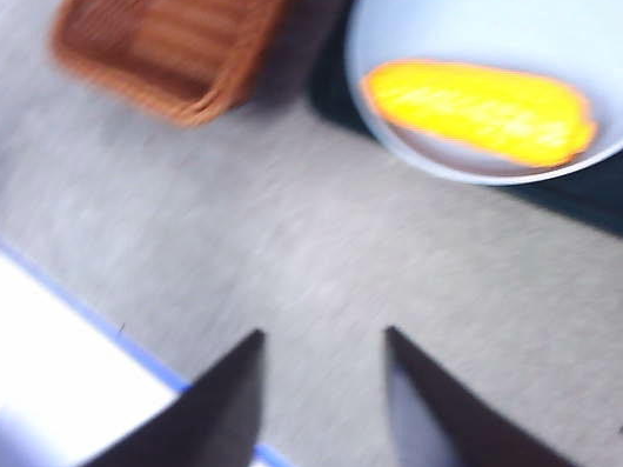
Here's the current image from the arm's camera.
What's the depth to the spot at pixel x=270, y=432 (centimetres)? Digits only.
36.0

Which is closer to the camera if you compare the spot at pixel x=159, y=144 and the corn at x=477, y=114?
corn at x=477, y=114

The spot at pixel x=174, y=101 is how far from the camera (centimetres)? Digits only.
36.7

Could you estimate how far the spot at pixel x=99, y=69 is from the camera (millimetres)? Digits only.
415

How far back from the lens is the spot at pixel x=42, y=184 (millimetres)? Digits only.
496

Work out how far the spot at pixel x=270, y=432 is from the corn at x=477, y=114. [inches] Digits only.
9.5

